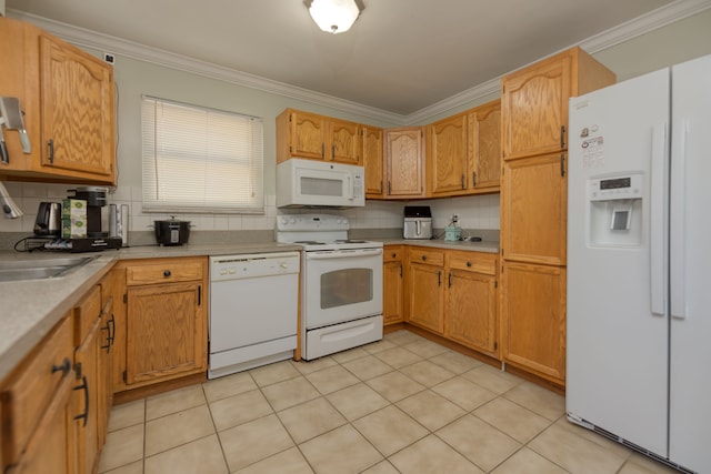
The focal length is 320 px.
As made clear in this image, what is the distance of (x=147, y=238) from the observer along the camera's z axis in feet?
8.20

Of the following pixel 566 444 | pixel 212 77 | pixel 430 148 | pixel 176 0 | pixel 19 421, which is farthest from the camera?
pixel 430 148

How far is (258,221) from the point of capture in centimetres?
300

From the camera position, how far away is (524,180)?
2156 millimetres

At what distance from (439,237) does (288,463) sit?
8.87 feet

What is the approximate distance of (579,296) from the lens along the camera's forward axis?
5.64 ft

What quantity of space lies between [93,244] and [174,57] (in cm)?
161

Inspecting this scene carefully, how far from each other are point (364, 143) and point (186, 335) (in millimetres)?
2348

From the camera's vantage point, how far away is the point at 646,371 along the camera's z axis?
1.47m

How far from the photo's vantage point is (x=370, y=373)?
2.37 meters

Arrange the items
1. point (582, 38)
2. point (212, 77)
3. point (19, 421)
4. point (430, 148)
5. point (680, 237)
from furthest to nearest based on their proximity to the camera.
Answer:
point (430, 148) → point (212, 77) → point (582, 38) → point (680, 237) → point (19, 421)

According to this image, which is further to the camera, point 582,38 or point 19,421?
point 582,38

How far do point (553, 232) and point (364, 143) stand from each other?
198 centimetres

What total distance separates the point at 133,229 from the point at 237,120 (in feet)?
4.11

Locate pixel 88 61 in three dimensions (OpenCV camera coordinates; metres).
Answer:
(-1.64, -1.08, 1.98)

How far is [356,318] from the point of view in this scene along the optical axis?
2816mm

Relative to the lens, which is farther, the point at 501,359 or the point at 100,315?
the point at 501,359

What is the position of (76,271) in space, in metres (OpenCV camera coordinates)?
(-1.17, 0.14, 1.36)

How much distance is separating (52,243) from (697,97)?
10.7 feet

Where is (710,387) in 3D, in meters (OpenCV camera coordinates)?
(1.43, 0.61, 1.30)

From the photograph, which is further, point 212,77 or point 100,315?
point 212,77

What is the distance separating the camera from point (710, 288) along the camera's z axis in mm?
1304

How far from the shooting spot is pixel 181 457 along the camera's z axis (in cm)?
152
